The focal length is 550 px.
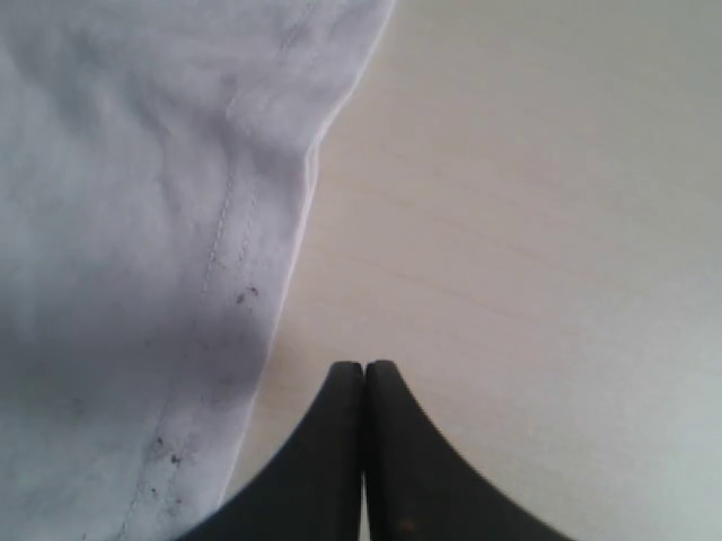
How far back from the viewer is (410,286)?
0.474ft

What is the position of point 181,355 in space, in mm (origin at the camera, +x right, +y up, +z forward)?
(-42, -25, 130)

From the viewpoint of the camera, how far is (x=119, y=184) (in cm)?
12.9

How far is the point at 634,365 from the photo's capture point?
15.3 centimetres

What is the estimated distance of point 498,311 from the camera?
0.485 feet

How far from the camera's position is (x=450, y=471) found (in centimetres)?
7.6

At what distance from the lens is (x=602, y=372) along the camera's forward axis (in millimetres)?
152

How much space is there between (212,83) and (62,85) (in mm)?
33

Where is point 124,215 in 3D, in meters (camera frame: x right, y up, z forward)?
(-0.054, 0.008, 0.129)

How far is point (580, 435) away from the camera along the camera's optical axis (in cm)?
15.1

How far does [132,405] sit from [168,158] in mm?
57

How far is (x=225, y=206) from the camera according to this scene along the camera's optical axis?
0.132 m

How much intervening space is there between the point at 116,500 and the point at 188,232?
63 mm

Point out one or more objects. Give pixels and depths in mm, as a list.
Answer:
- shirt [134, 224]: 129 mm

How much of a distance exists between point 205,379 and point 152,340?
15 millimetres
